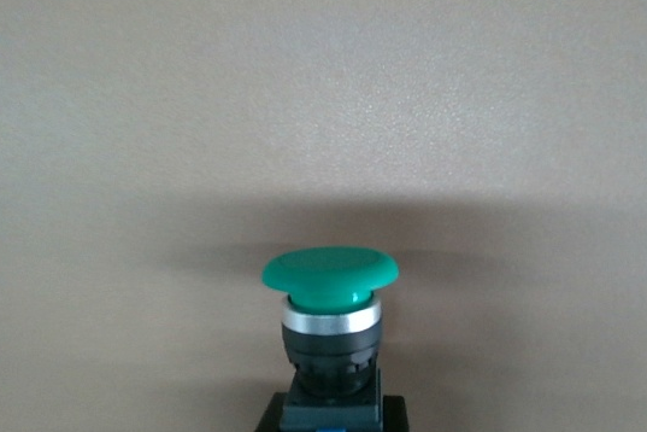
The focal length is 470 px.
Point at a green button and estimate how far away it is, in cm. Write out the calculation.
Location: (329, 279)
Opposite edges: (262, 279), (394, 279)
Span in pixels = 394 - 262 = 132 px
True span ≈ 3.9 cm
Depth = focal length * true span / span in pixels = 470 * 3.9 / 132 = 13.9 cm
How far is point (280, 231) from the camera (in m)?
0.172
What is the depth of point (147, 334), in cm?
18.1
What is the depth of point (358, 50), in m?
0.160
